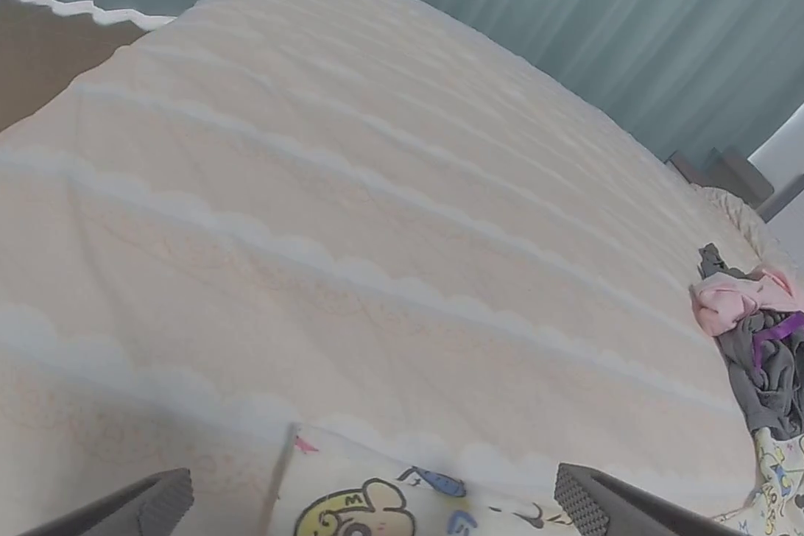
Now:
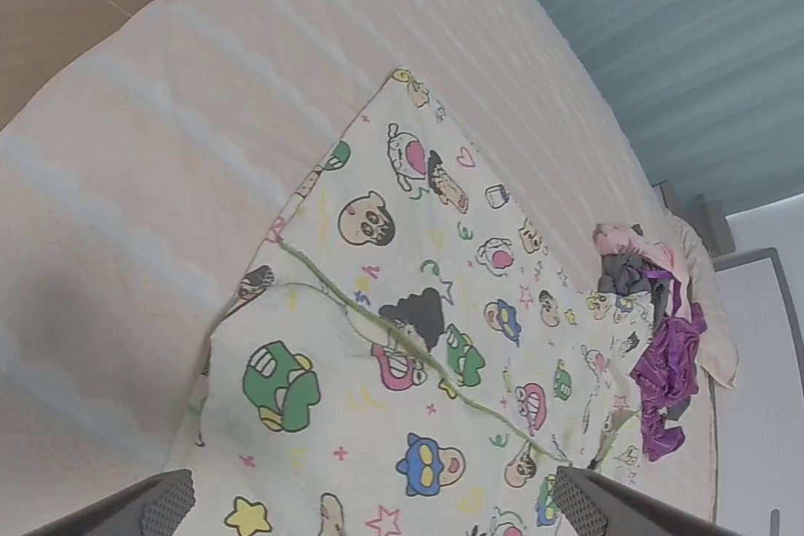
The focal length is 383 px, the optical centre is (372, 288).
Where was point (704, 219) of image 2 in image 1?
[729, 173]
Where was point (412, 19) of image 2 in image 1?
[305, 138]
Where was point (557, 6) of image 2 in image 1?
[492, 23]
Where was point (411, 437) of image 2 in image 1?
out of view
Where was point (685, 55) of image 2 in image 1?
[643, 13]
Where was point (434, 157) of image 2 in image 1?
[450, 504]
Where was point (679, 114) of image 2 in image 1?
[662, 77]
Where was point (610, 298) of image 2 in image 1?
[775, 436]
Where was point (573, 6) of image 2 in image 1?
[509, 16]
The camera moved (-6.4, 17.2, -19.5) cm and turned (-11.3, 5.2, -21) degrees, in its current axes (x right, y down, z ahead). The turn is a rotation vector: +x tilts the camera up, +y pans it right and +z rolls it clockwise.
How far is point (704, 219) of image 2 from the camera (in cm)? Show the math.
Same point in image 1: (729, 173)
Lens distortion: too large to triangulate
Depth ≈ 164.0 cm
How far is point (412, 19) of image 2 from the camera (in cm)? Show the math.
Same point in image 1: (305, 138)
Lens distortion: too large to triangulate
Depth ≈ 39.3 cm
